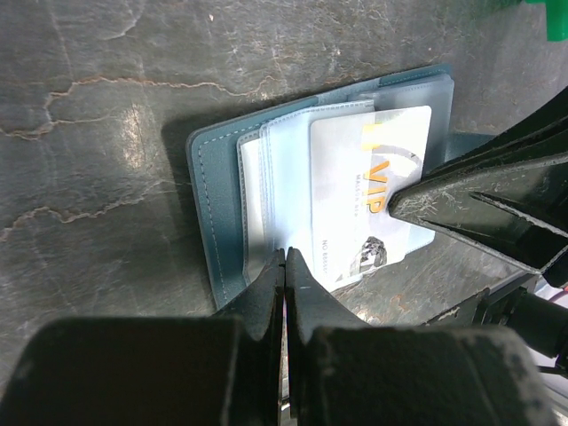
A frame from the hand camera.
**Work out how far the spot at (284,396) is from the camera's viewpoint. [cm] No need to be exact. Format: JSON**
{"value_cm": 8}

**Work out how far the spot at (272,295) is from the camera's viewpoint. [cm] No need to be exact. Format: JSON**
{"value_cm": 9}

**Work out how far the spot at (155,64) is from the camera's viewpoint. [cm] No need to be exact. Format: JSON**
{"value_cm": 10}

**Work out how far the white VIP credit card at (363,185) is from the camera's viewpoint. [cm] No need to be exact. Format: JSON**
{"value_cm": 16}

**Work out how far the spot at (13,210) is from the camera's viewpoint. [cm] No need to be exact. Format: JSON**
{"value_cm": 9}

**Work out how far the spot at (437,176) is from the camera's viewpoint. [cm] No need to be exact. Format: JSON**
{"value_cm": 16}

